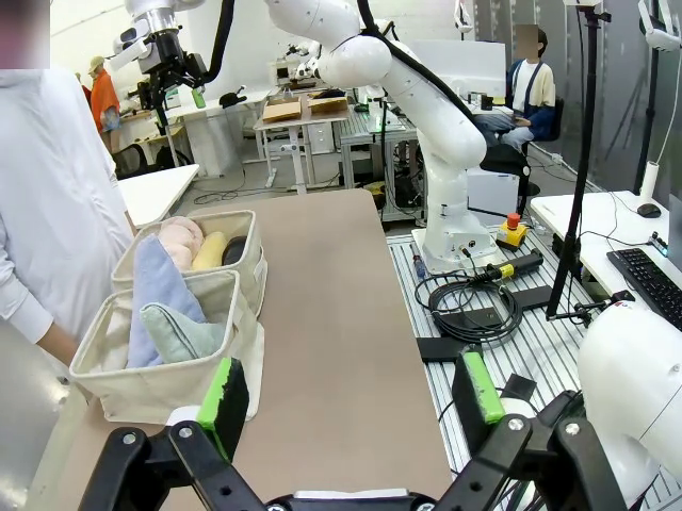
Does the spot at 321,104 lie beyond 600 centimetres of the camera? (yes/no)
no
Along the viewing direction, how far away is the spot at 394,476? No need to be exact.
about 45 centimetres
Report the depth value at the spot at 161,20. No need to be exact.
about 54 centimetres
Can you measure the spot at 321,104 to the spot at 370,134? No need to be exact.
about 39 centimetres
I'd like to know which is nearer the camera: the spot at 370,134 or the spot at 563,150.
the spot at 370,134
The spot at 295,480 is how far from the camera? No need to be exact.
about 45 centimetres
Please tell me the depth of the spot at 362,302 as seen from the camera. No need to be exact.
about 75 centimetres
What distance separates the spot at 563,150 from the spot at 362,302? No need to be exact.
about 398 centimetres
